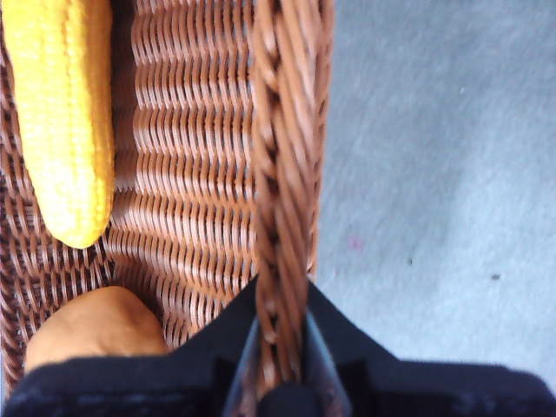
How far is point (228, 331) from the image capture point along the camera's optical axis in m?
0.090

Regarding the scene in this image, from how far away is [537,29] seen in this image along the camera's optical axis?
23.6 centimetres

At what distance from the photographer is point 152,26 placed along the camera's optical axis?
0.184 metres

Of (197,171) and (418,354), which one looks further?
(418,354)

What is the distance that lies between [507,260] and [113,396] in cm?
26.7

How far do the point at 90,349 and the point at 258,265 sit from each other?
0.106m

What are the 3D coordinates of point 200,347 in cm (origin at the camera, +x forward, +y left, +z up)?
(8.2, 1.8, -2.9)

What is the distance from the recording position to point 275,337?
0.331 feet

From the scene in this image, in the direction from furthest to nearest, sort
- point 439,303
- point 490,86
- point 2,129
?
point 439,303 > point 490,86 > point 2,129

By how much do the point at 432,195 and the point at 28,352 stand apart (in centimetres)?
24.4

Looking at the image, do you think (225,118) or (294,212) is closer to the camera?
(294,212)

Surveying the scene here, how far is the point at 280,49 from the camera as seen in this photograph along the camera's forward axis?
0.297 feet

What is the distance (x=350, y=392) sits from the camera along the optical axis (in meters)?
0.065

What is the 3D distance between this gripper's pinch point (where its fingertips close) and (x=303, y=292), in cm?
3.3

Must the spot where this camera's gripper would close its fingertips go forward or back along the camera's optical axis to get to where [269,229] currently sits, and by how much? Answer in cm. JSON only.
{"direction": "back", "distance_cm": 3.6}

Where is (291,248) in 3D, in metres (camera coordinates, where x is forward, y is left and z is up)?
(0.098, -0.002, -0.010)

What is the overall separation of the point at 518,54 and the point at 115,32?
23.1 cm

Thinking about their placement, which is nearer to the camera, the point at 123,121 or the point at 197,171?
the point at 197,171

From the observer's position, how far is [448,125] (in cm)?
25.3

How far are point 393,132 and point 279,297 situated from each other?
19.1cm

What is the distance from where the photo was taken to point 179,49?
178mm

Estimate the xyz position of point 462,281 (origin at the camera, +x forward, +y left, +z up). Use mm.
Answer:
(266, -120, -51)

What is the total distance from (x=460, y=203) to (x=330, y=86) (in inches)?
4.56

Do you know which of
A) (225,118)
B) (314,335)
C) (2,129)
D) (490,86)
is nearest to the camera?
(314,335)

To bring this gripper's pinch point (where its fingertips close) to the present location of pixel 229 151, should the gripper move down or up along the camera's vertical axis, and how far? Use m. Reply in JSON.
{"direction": "up", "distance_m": 0.050}

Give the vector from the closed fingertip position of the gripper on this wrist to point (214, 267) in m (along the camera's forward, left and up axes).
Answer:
(0.047, 0.033, -0.002)

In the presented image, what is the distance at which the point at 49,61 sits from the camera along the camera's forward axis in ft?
0.566
